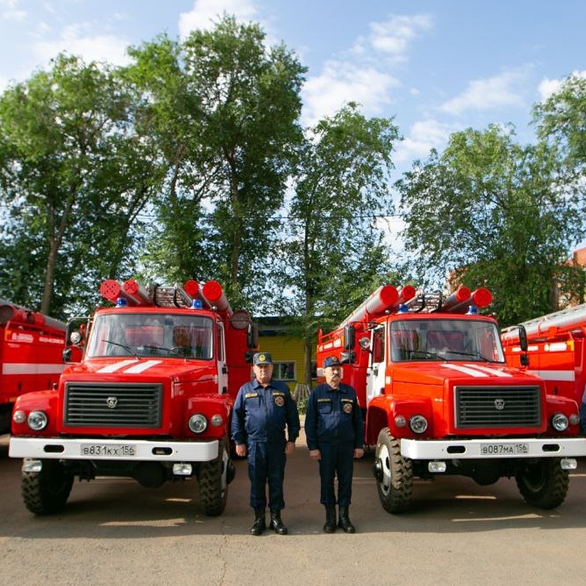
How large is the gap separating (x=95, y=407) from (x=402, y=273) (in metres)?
21.1

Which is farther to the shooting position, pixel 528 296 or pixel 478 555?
pixel 528 296

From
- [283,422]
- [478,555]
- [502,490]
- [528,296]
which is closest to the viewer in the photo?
[478,555]

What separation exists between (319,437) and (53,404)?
275 cm

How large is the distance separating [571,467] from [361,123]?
74.1 feet

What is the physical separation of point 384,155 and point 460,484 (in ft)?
66.9

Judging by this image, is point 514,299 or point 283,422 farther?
point 514,299

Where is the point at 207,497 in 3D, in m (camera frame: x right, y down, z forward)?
(-0.89, 2.13, 6.60)

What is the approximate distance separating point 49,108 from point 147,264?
7647 mm

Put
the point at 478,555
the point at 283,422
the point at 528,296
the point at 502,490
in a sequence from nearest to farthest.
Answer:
the point at 478,555, the point at 283,422, the point at 502,490, the point at 528,296

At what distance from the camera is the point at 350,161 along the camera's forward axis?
2725cm

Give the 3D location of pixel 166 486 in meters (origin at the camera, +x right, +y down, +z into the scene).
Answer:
(-1.70, 2.61, 8.53)

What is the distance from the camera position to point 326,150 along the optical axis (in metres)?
27.4

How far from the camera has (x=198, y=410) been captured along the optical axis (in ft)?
21.4

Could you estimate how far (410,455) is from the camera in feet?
20.9

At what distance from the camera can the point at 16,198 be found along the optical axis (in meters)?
27.0

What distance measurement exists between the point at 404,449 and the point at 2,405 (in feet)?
25.6

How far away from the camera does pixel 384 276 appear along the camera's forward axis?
2367cm

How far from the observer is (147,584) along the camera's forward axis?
15.5ft

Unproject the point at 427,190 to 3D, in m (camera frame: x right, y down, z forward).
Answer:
(5.70, -4.32, 26.83)

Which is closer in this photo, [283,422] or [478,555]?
[478,555]

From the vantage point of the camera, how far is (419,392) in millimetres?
7187

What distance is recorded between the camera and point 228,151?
25.6 m
